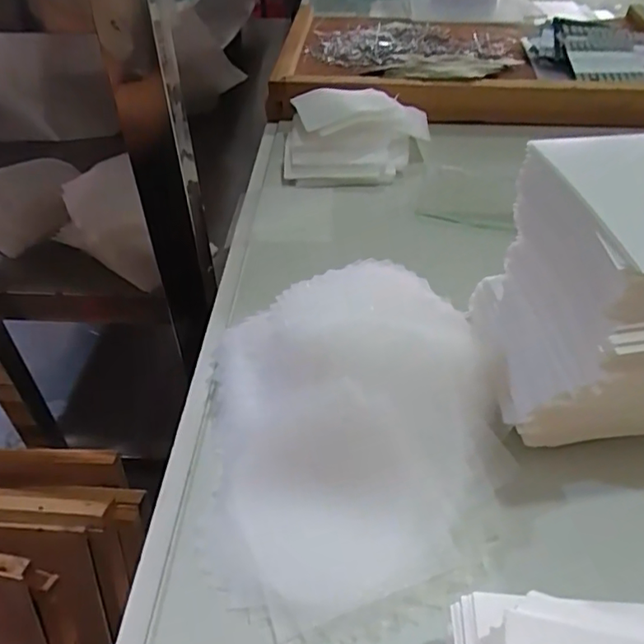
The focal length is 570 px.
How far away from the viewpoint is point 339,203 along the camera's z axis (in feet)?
1.679

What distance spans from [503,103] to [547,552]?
18.62 inches

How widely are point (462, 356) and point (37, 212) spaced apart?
479mm

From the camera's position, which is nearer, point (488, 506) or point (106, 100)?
point (488, 506)

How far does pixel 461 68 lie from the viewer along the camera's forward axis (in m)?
0.595

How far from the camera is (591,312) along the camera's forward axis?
0.229 metres

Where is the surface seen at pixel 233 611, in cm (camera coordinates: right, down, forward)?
(-4.0, 13.2, 25.9)

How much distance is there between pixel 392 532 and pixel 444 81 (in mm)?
482

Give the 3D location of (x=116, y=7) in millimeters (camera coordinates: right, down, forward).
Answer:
(-161, -247, 446)

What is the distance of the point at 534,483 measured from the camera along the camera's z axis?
294 millimetres

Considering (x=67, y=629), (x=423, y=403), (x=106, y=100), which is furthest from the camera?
(x=106, y=100)

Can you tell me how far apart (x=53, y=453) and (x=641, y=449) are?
598 mm

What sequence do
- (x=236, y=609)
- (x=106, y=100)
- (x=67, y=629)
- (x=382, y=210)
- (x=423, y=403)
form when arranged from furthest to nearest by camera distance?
1. (x=106, y=100)
2. (x=67, y=629)
3. (x=382, y=210)
4. (x=423, y=403)
5. (x=236, y=609)

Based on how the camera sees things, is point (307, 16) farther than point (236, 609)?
Yes

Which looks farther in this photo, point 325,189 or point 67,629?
point 67,629

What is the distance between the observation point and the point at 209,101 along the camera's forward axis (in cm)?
81.3

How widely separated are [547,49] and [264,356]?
0.529 m

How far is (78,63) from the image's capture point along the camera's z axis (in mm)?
649

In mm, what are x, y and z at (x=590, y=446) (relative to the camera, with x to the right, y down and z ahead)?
(149, 69, 316)

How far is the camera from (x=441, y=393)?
0.296 meters

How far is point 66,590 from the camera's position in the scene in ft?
1.943

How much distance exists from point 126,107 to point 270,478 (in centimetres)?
58.1

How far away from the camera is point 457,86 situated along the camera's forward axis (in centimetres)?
58.1
